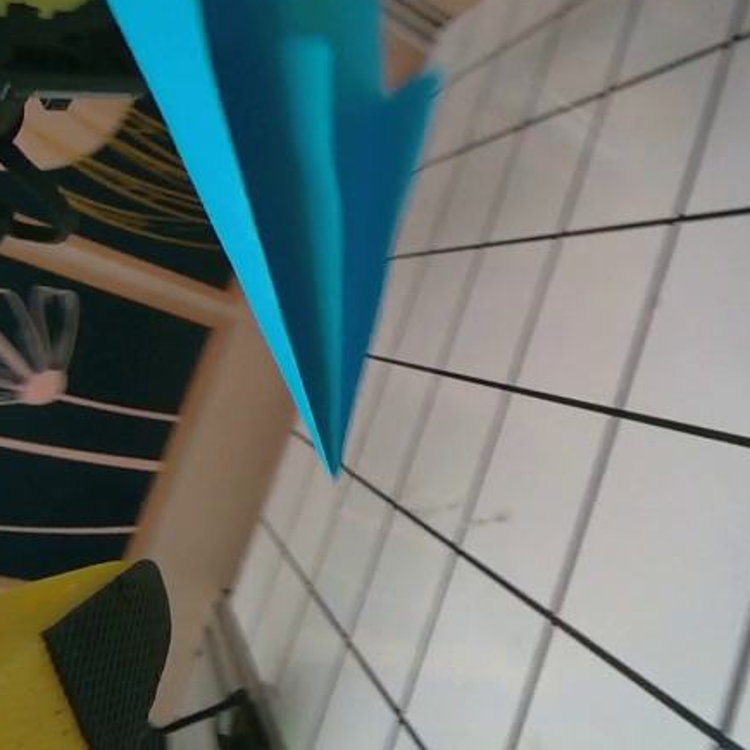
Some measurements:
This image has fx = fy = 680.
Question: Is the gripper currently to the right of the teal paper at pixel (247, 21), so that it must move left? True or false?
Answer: true

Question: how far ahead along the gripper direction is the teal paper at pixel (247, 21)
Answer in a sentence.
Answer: The gripper's remaining advance to be level with the teal paper at pixel (247, 21) is 0.076 meters.

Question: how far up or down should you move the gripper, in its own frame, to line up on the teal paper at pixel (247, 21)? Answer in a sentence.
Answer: The up/down offset of the teal paper at pixel (247, 21) from the tool axis, in the gripper's own frame, is 0.070 meters up.

